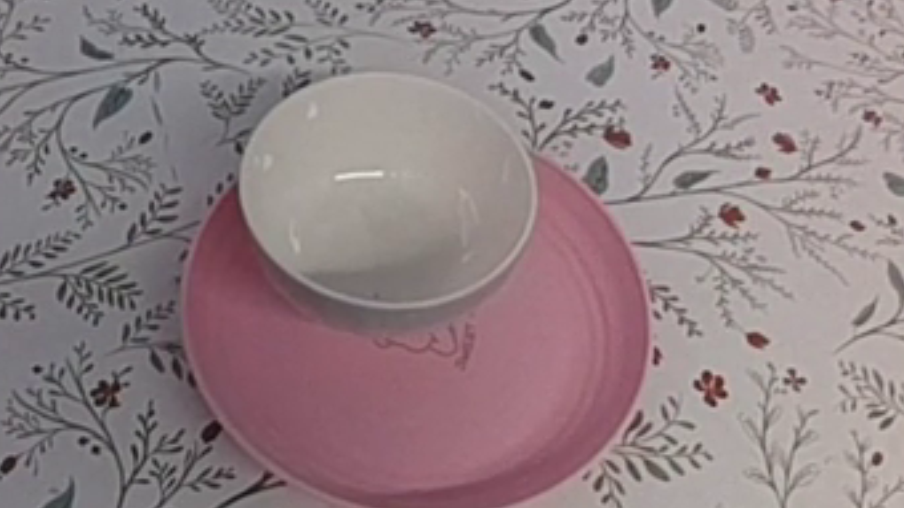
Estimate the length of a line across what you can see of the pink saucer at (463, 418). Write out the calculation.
Actual size ≈ 19.3 cm
Edge pixels: (193, 369), (651, 321)
Size in pixels = √((651 - 193)² + (369 - 321)²) = 461 px
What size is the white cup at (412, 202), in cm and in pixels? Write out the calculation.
Actual size ≈ 11.4 cm
Edge pixels: (243, 202), (535, 202)
Size in pixels = 535 - 243 = 292 px
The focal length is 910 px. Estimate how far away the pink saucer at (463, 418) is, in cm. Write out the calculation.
Depth = focal length · actual size / size in pixels = 910 · 19.3 / 461 = 38.1 cm
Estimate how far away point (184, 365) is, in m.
0.375
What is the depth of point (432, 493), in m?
0.341
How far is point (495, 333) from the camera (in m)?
0.385
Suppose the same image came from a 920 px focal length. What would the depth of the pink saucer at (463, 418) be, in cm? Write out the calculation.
Depth = focal length · actual size / size in pixels = 920 · 19.3 / 461 = 38.5 cm
